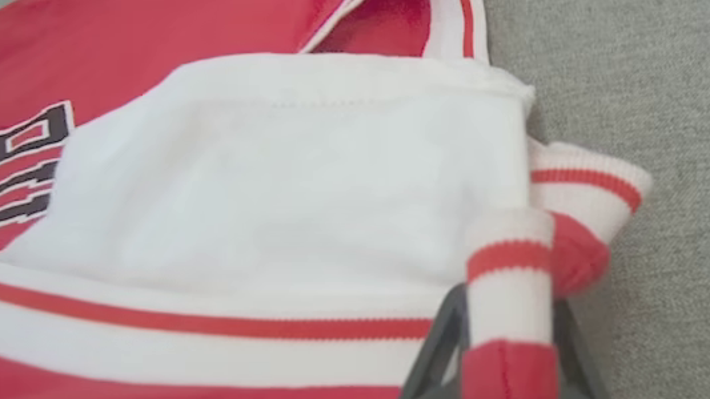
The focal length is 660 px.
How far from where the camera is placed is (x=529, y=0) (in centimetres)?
22.4

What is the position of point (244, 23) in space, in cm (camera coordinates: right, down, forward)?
(-3.8, -6.3, 26.6)

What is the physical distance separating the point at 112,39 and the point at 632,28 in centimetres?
19.9

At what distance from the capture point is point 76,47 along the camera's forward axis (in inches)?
11.74

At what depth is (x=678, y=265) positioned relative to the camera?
0.13 meters

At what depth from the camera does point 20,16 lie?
0.32 m

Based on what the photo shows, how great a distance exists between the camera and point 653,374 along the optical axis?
0.385ft

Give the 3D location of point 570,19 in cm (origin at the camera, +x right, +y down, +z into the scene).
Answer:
(6.8, -5.8, 20.8)

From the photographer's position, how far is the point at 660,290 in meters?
0.13

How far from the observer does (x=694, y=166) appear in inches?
5.84

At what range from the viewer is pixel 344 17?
0.808 feet

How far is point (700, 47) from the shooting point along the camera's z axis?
0.581 ft

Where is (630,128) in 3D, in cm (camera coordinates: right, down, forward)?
(7.2, -2.0, 16.5)
